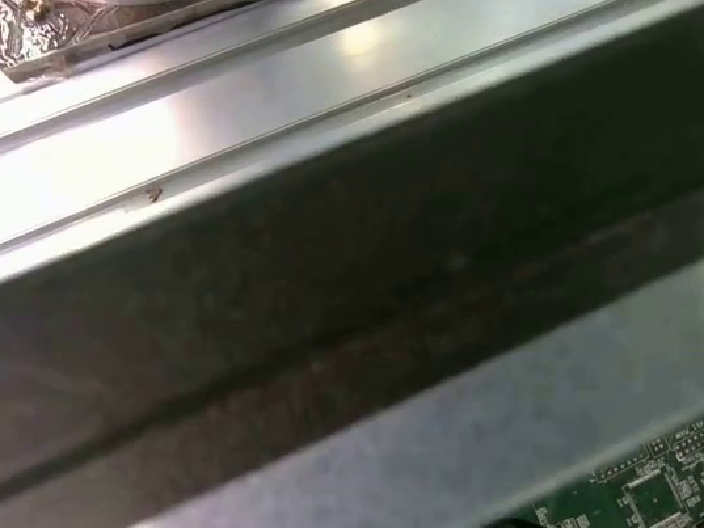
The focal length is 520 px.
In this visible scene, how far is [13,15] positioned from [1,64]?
2.1cm

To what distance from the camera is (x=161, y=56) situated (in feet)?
0.698

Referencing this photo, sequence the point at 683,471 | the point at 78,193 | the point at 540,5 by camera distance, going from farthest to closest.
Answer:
1. the point at 540,5
2. the point at 78,193
3. the point at 683,471

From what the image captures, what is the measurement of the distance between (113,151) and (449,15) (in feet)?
0.491

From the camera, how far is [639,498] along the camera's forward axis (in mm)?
172

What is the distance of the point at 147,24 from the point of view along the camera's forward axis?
8.17 inches

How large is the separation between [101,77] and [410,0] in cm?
13.2

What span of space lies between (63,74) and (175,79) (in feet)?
0.144

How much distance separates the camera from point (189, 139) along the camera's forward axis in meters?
0.208

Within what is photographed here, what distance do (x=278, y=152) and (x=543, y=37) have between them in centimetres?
12.2

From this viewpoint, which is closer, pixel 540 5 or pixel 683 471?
pixel 683 471

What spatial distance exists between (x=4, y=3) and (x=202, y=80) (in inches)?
3.17

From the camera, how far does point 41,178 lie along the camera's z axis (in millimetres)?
202

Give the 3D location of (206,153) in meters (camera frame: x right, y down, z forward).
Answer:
(-0.058, -0.044, 0.206)

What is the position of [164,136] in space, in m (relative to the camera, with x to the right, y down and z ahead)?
(-0.075, -0.051, 0.208)

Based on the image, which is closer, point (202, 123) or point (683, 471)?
point (683, 471)

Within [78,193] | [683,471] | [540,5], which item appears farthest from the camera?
[540,5]

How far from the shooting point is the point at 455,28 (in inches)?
8.71

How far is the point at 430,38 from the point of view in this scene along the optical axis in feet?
0.722

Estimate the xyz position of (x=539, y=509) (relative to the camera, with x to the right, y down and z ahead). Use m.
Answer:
(0.063, 0.082, 0.170)

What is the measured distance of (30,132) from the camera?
0.205 m

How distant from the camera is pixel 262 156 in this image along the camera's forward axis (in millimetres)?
205
